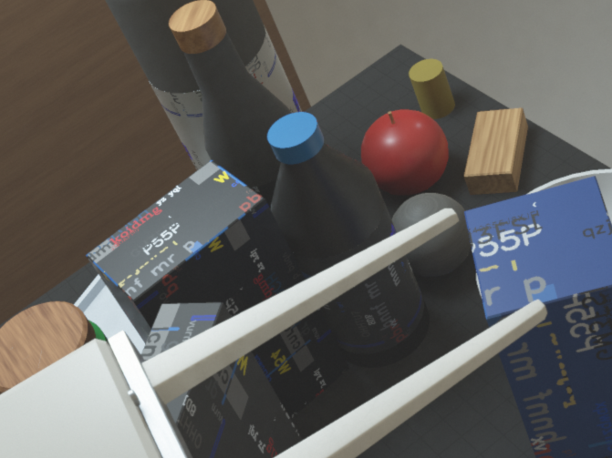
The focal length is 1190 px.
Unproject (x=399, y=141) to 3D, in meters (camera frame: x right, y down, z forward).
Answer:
(0.066, -0.062, 0.843)

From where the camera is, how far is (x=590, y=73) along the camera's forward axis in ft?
7.104

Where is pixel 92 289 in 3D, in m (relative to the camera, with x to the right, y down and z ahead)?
(-0.162, 0.046, 0.911)

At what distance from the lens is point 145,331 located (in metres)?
0.705

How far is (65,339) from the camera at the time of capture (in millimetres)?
674

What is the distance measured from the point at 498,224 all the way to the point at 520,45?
178.2cm

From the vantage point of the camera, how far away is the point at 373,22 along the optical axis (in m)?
2.507

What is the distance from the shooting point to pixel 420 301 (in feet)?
2.544

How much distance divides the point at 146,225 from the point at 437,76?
308mm

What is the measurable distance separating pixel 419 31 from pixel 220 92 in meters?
1.755

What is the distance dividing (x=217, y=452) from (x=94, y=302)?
31.9 centimetres

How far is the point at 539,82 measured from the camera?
7.201 ft

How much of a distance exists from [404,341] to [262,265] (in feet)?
0.406

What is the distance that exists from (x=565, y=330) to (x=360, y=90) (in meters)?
0.484

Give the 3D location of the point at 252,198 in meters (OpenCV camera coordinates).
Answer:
(-0.031, -0.018, 0.682)

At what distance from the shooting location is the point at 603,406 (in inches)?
22.88

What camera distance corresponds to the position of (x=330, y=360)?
2.528 ft

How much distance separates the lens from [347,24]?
8.313 ft
